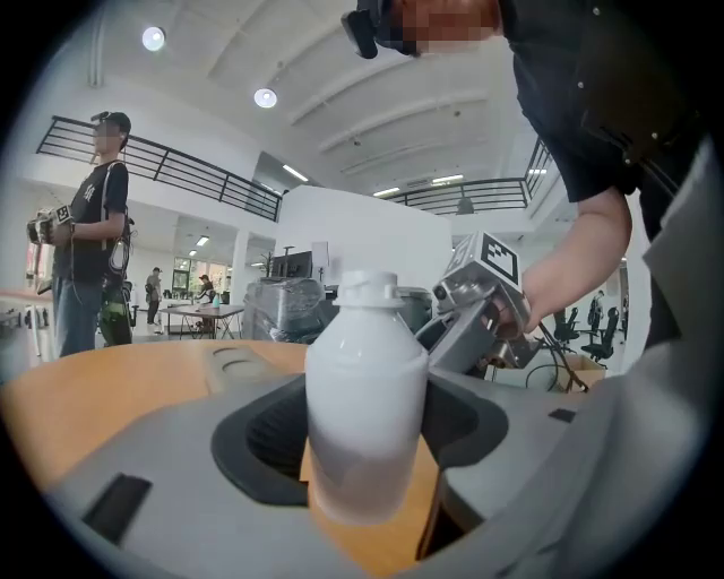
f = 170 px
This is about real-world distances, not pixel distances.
Pixel x=403, y=266 to pixel x=317, y=216, how far? No need to be exact.
Taking depth into account, pixel x=403, y=266 and pixel x=317, y=216 are 2.9 meters apart.
Of pixel x=454, y=143 and the white plastic bottle, which lies nearer to the camera?
Between pixel x=454, y=143 and the white plastic bottle, the one that comes first in depth is the white plastic bottle.
